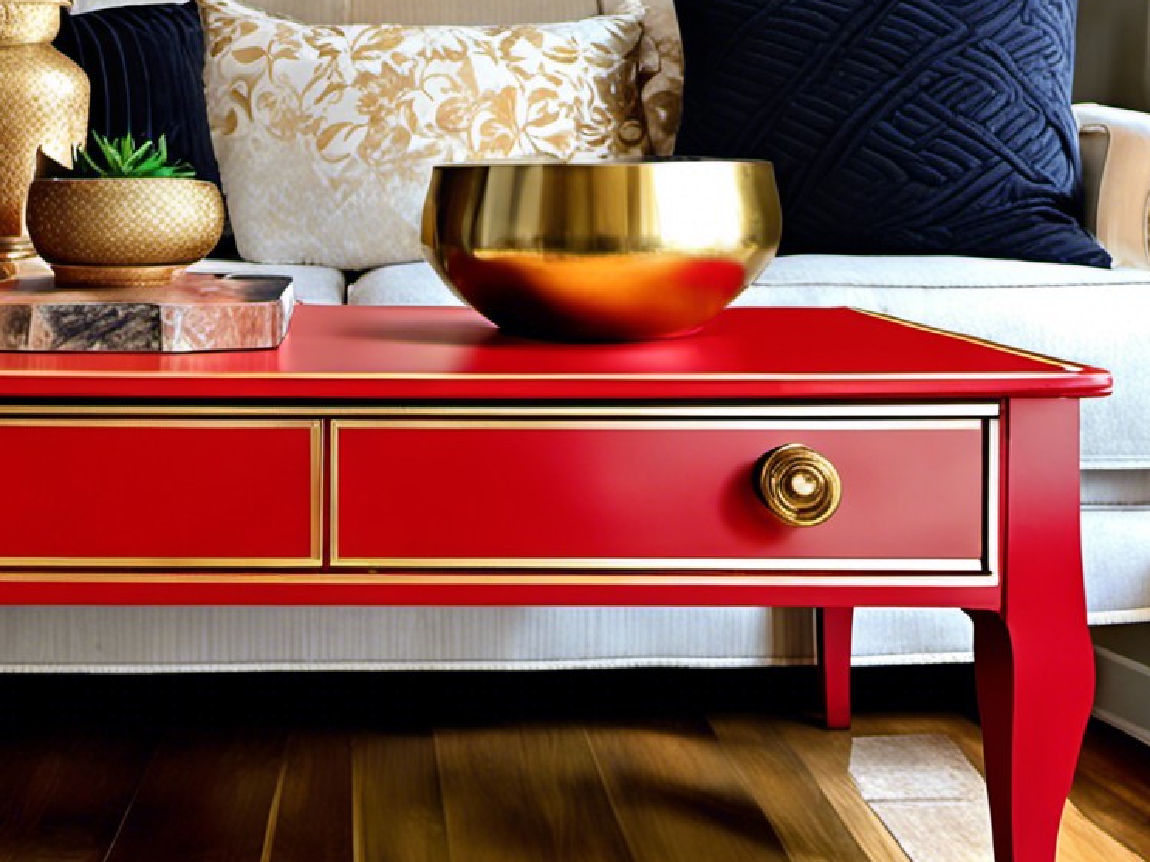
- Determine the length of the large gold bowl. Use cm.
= 29
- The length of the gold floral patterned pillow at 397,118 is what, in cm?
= 54
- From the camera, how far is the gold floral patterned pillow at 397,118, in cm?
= 262
